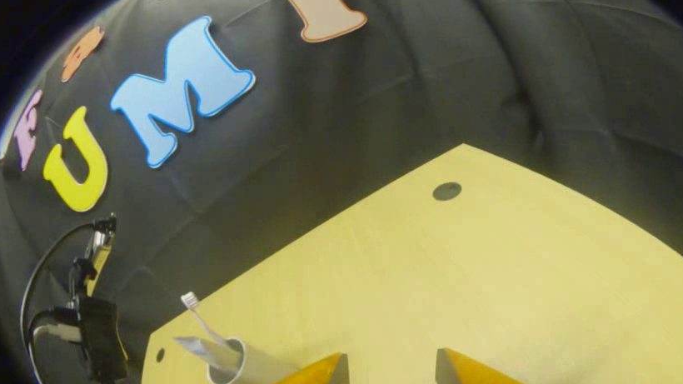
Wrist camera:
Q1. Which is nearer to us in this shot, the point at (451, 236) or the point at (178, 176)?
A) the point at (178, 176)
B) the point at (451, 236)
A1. B) the point at (451, 236)

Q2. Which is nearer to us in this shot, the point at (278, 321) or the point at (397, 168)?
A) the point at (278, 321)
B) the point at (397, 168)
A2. A) the point at (278, 321)

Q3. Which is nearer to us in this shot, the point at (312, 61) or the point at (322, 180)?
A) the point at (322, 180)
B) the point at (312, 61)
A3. B) the point at (312, 61)

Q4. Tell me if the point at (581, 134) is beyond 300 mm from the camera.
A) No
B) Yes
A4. B) Yes

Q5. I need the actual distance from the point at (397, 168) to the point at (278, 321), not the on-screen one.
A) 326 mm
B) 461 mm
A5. B) 461 mm

